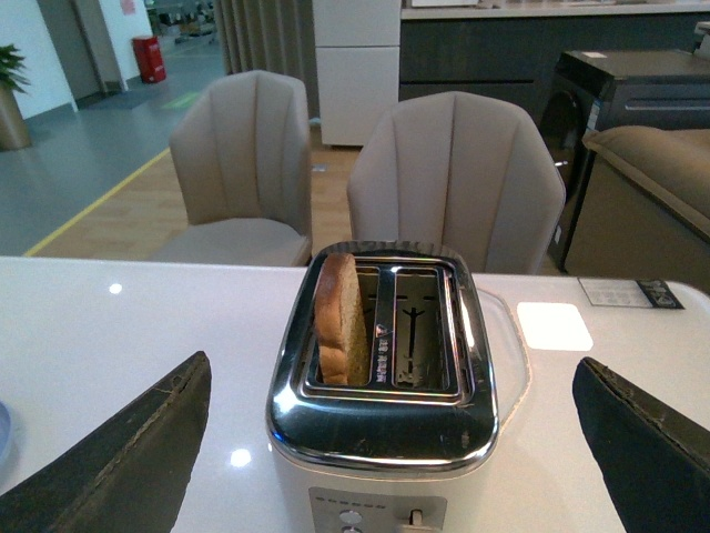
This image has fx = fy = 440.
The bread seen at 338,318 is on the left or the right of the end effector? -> Left, I think.
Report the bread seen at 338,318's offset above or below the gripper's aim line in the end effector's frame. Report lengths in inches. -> For the arm to point straight at the bread seen at 338,318, its up/down shift in the tool frame is 4.3in down.
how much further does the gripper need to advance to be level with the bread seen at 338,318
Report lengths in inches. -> 6.7in.
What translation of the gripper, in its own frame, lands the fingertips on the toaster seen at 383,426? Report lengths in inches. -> Move 0.3in to the right, 5.8in down and 4.3in forward.
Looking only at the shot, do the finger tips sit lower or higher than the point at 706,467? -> In the shot, the finger tips appear higher than the point at 706,467.
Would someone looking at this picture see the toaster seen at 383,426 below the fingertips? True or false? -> True.
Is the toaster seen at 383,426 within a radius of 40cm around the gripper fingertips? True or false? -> True
